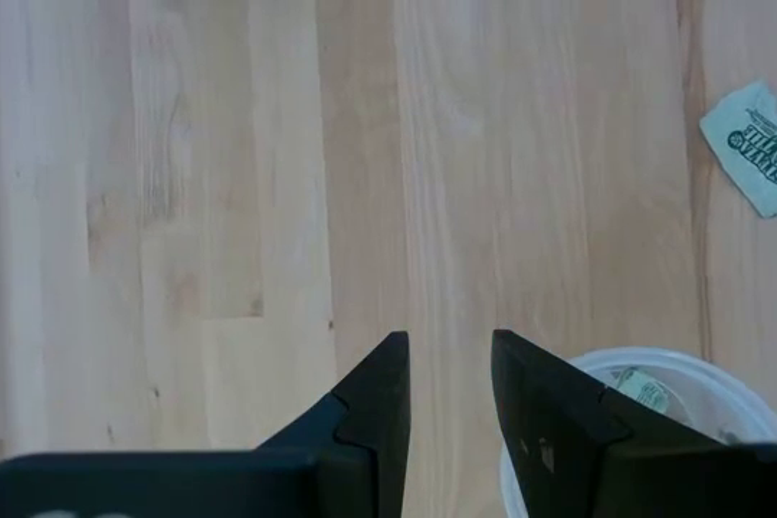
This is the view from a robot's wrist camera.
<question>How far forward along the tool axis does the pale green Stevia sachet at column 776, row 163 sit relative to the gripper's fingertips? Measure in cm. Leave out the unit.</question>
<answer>11.3</answer>
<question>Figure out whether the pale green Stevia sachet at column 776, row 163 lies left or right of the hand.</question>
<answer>right</answer>
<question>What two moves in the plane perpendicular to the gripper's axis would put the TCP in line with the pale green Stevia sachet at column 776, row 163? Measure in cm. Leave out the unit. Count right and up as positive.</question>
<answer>(15.6, 2.8)</answer>
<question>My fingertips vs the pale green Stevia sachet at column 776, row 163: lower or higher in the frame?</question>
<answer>lower</answer>
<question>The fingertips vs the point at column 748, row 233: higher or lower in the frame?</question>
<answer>lower</answer>
